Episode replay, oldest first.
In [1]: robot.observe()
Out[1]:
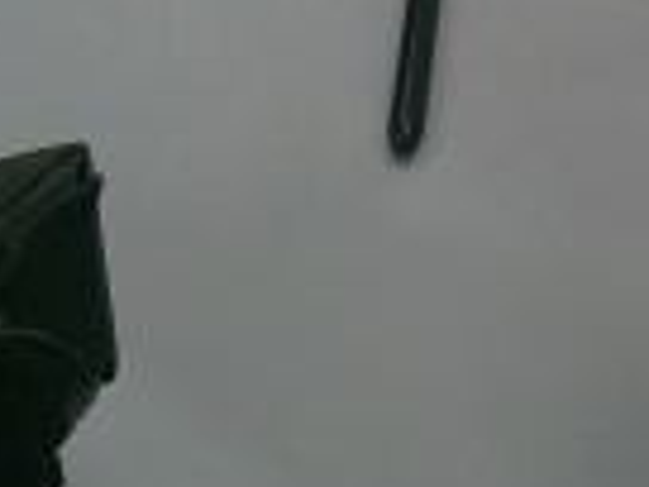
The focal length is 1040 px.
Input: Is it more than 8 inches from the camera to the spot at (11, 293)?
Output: No
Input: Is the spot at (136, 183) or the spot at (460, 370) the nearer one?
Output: spot at (460, 370)
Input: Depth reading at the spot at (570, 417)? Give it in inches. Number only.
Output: 5.8
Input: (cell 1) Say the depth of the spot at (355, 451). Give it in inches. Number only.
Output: 6.0
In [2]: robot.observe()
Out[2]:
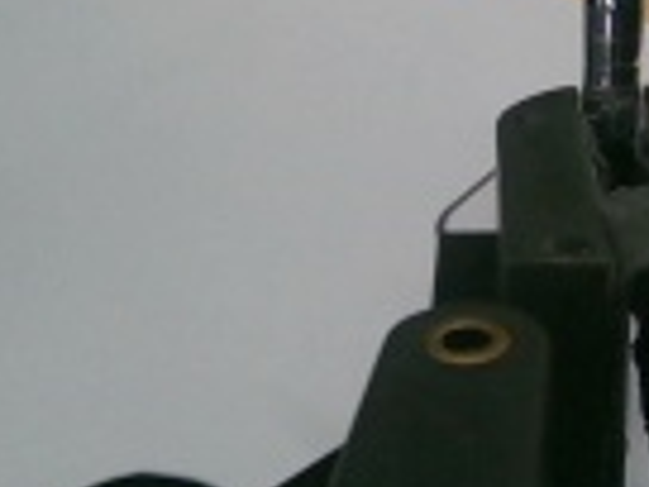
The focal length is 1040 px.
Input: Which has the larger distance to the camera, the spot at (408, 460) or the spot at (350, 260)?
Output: spot at (350, 260)
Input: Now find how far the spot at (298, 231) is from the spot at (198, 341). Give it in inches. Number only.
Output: 2.1
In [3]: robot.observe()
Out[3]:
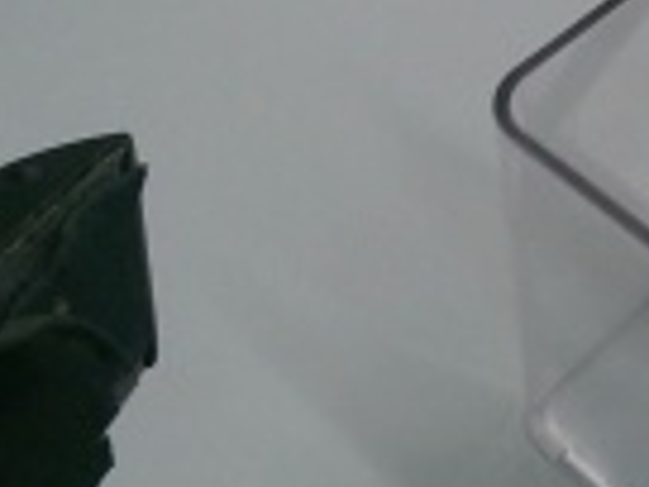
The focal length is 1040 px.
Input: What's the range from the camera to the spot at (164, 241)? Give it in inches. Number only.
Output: 9.9
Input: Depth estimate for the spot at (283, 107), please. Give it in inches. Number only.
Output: 10.5
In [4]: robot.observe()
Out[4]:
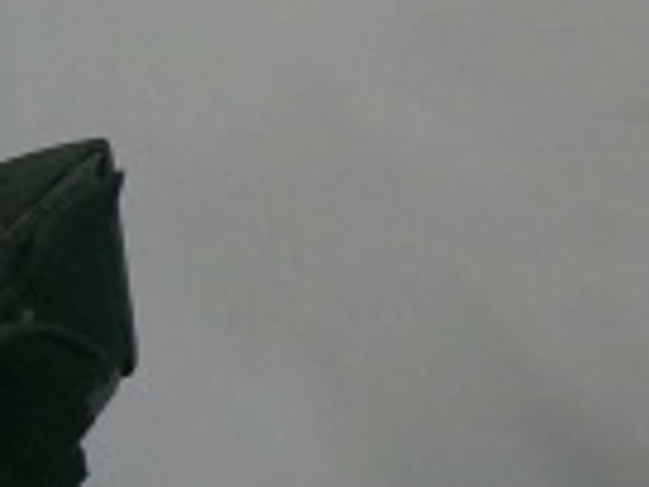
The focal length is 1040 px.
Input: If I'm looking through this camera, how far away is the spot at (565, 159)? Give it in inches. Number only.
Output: 7.2
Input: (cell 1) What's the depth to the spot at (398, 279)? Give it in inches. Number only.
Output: 6.3
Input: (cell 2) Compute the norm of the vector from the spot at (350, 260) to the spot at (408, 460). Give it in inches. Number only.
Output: 11.8
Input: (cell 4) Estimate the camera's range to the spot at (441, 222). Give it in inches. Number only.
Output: 7.1
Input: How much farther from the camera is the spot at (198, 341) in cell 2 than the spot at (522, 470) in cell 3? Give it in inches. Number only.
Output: 5.9
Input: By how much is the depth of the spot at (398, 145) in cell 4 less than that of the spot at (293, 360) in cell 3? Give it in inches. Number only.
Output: 1.6
